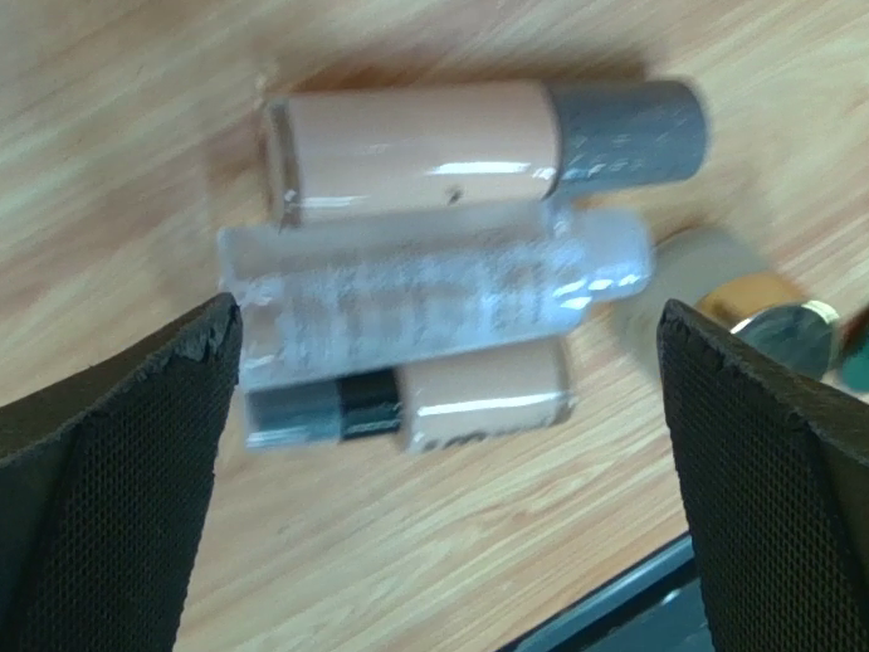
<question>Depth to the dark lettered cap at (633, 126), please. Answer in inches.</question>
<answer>8</answer>
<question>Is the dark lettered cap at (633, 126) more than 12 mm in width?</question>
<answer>Yes.</answer>
